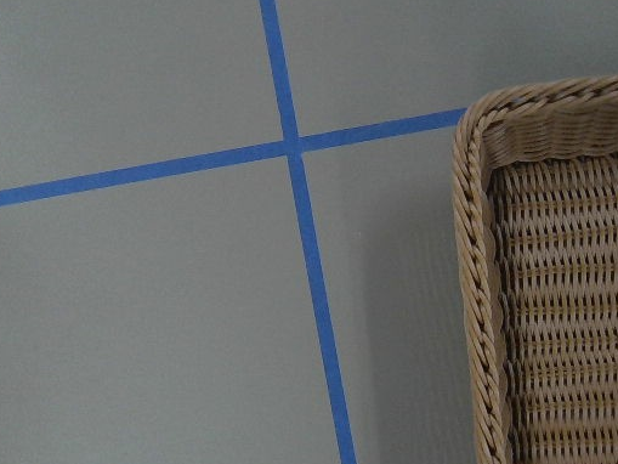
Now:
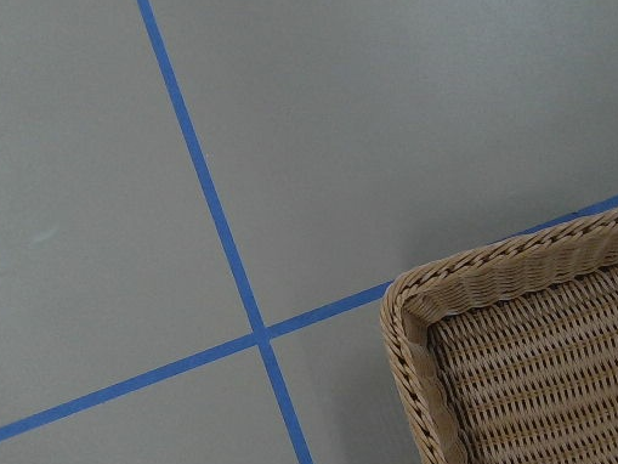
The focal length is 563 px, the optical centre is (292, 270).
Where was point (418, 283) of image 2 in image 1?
[509, 107]
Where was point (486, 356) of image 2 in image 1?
[551, 216]
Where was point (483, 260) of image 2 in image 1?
[595, 93]
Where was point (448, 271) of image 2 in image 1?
[548, 99]
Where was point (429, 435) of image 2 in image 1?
[479, 287]
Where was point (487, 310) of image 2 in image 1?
[566, 164]
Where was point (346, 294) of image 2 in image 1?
[403, 116]
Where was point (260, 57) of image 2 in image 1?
out of view
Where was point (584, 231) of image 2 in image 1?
out of view
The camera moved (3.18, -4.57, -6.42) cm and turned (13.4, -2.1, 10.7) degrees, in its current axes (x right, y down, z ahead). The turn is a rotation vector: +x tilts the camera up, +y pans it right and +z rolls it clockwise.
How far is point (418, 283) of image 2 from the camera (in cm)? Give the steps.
Same point in image 1: (509, 107)
Lens distortion: small
With the camera's turn undone = (509, 107) rotated by (-13.4, 2.1, -10.7) degrees = (501, 203)
Parallax in x = 501 - 418 = 83 px
Pixels from centre = 501 - 292 = 209 px
Depth = (focal length * move right - pixels from centre * move ahead) / parallax = (563 * 3.18 - 209 * (-6.42)) / 83 = (1790.34 - (-1341.78)) / 83 = 3132.12 / 83 = 37.7 cm
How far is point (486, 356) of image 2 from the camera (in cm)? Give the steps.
Same point in image 1: (551, 216)
Lens distortion: small
With the camera's turn undone = (551, 216) rotated by (-13.4, 2.1, -10.7) degrees = (573, 298)
Parallax in x = 573 - 486 = 87 px
Pixels from centre = 573 - 292 = 281 px
Depth = (focal length * move right - pixels from centre * move ahead) / parallax = (563 * 3.18 - 281 * (-6.42)) / 87 = (1790.34 - (-1804.02)) / 87 = 3594.36 / 87 = 41.3 cm
